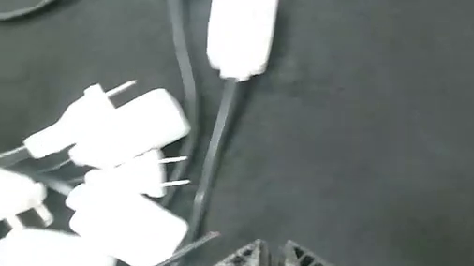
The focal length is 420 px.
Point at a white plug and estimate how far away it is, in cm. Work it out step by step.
Position in the image: (244, 0)
Endpoints: (209, 23), (272, 32)
Span in pixels = sqrt((272 - 209)^2 + (32 - 23)^2) = 64 px
True span ≈ 3.4 cm
Depth = focal length * true span / span in pixels = 420 * 3.4 / 64 = 22.3 cm
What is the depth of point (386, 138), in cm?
24.9
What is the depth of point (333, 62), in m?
0.250
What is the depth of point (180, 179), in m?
0.235
